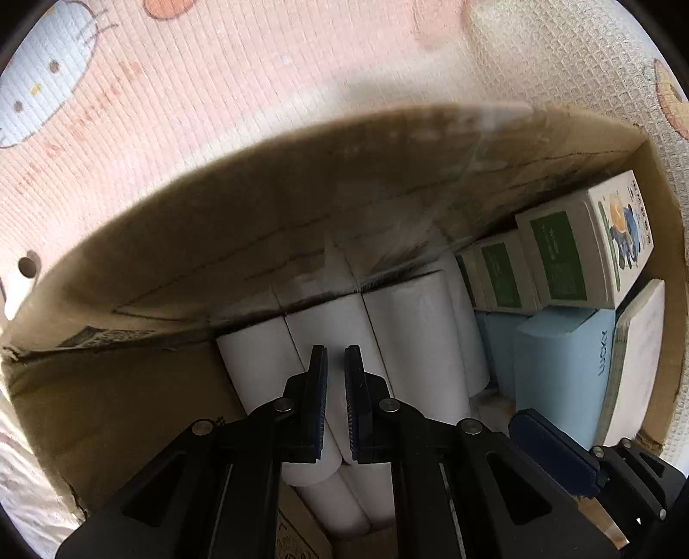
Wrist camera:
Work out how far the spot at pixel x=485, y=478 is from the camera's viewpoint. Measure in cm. 4.3 centimetres
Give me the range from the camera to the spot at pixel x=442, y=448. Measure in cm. 6.0 centimetres
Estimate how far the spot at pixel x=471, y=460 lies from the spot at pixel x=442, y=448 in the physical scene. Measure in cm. 1.1 centimetres
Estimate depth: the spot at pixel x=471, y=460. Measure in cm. 5.0 centimetres
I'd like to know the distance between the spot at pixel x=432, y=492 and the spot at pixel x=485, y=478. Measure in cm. 1.4 centimetres
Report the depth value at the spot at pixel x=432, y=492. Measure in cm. 4.3 centimetres
